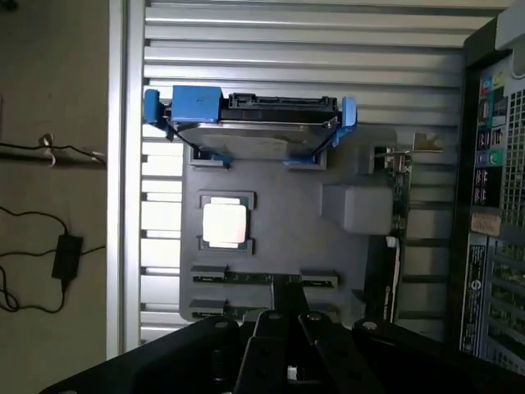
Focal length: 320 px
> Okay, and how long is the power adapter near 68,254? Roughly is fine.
0.2 meters.
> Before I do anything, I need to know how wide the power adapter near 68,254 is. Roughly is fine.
0.1 meters.
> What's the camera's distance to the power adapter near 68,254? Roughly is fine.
1.2 meters.
